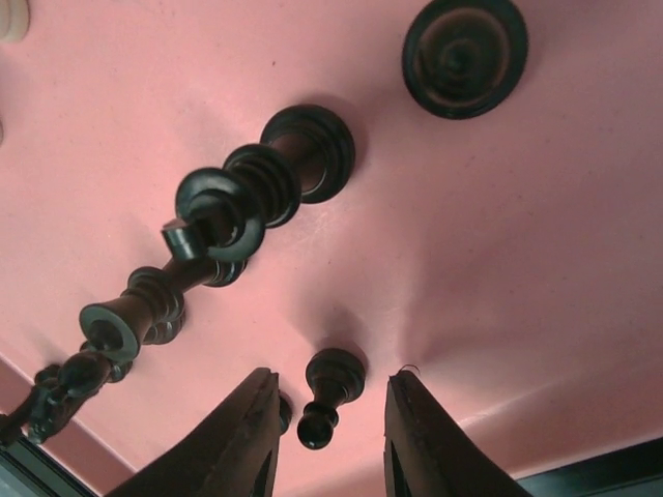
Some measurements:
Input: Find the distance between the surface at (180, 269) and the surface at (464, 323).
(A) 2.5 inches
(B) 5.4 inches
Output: (A)
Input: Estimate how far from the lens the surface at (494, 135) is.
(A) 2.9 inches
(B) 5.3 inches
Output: (A)
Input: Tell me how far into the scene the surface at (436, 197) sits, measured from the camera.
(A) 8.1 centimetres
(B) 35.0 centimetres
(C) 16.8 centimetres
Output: (A)
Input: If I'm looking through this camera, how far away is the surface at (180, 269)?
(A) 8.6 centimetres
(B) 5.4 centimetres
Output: (A)
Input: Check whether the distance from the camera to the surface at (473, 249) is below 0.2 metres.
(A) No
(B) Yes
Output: (B)
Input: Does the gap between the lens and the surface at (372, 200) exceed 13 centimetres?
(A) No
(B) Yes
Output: (A)
